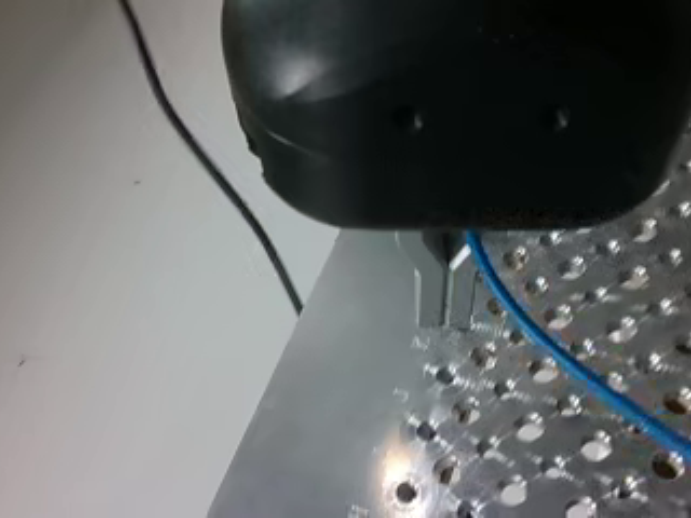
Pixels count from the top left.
pixel (402, 285) distance from lens (inches): 9.6
measured distance pixel (674, 232) to pixel (262, 411) (inches): 6.2
range pixel (612, 357) to pixel (318, 417) (inches): 3.9
pixel (612, 357) depth (inches): 8.0
distance camera to pixel (674, 232) (inches): 8.6
pixel (262, 411) depth from viewpoint (inches): 9.2
